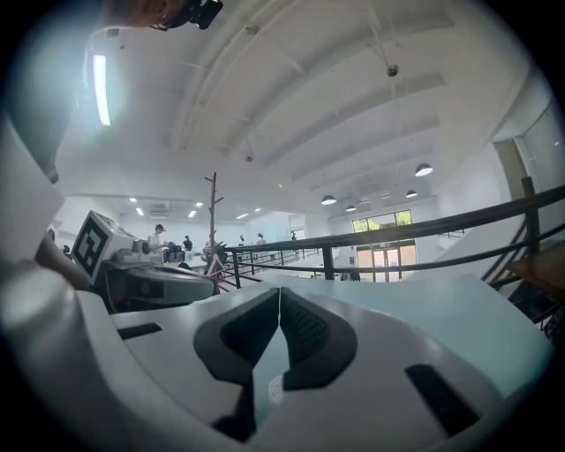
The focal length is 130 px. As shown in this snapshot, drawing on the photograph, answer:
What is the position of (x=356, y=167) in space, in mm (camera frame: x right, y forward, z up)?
(2828, 4479, 2174)

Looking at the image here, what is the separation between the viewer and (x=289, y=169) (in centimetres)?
481.6

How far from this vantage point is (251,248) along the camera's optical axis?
1579 mm

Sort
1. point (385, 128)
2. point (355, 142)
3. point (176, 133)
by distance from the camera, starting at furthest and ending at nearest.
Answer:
point (355, 142)
point (385, 128)
point (176, 133)

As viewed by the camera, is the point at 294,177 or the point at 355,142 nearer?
the point at 355,142

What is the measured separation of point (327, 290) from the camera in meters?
0.647

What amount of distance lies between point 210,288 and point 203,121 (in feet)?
11.679

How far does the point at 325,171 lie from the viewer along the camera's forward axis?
4.834m

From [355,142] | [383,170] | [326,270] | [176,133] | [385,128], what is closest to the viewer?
[326,270]

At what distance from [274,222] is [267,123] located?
3.839m

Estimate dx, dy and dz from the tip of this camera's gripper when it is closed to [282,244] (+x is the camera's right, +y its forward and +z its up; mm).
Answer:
(16, 1100, -136)

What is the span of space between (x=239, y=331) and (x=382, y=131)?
15.878 ft

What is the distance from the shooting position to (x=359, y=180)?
513.6cm

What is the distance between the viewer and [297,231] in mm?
5671

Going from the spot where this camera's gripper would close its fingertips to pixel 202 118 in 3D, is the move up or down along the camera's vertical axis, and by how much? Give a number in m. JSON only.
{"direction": "up", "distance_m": 2.320}

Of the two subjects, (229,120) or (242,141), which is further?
(242,141)

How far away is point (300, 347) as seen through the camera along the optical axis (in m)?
0.072

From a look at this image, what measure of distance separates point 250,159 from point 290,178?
2725 millimetres

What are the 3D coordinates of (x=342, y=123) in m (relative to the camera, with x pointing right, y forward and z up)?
(1.579, 2.791, 2.622)

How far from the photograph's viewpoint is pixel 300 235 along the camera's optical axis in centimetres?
564.8

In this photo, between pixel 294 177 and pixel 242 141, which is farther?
pixel 294 177

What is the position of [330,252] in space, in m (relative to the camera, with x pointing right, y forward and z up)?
(0.341, 0.893, -0.201)

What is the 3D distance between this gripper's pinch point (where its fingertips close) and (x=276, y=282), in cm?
85.2

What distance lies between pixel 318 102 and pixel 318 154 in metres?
1.824

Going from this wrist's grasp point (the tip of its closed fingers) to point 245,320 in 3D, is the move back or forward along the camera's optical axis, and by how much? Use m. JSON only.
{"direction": "back", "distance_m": 0.040}

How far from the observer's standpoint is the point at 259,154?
12.664 feet

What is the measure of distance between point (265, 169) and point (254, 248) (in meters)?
3.838
